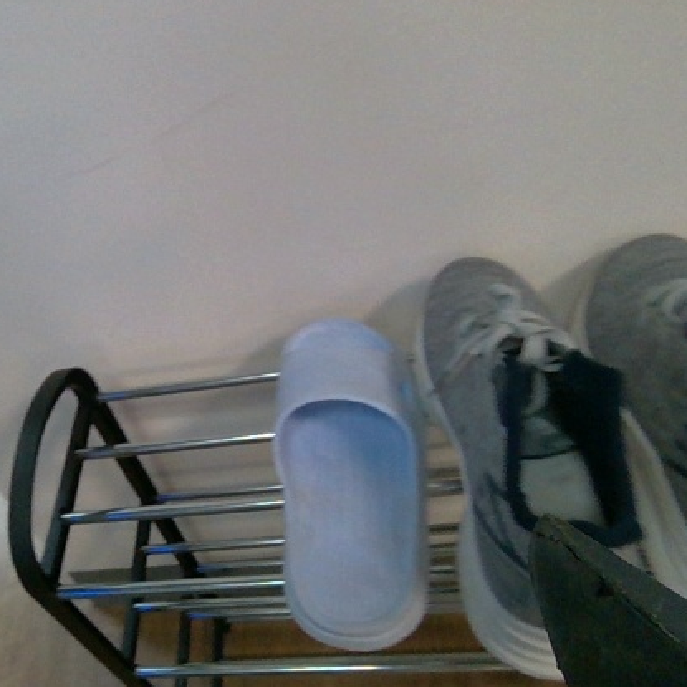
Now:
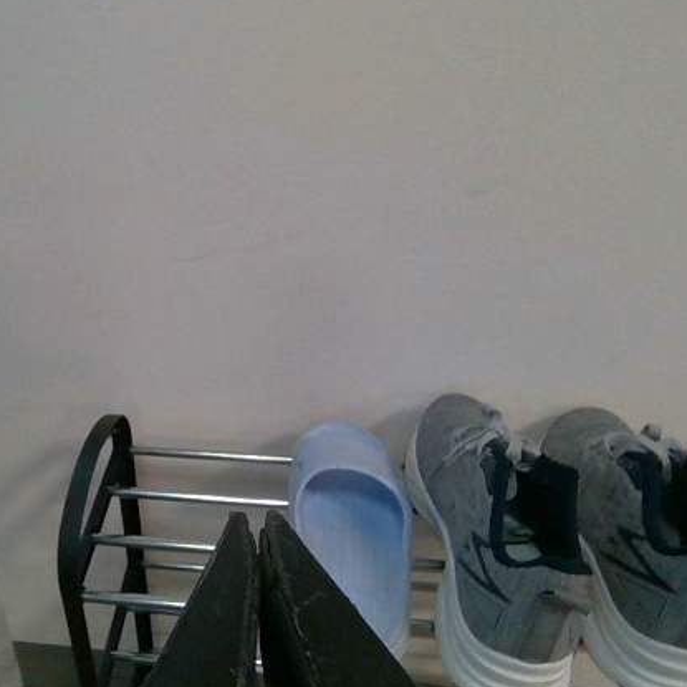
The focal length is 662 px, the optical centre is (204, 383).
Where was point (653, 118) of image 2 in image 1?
out of view
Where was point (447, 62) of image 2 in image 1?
out of view
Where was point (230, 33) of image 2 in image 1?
out of view
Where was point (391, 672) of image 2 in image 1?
on the gripper
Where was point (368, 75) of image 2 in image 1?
out of view
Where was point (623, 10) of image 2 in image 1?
out of view
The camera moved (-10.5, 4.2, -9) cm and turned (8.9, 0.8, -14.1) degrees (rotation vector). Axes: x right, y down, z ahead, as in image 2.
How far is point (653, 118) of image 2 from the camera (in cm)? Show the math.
In image 1: out of view, so can't triangulate
Estimated depth ≈ 47.2 cm
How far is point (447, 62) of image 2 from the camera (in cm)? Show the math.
In image 1: out of view, so can't triangulate
Estimated depth ≈ 46.7 cm
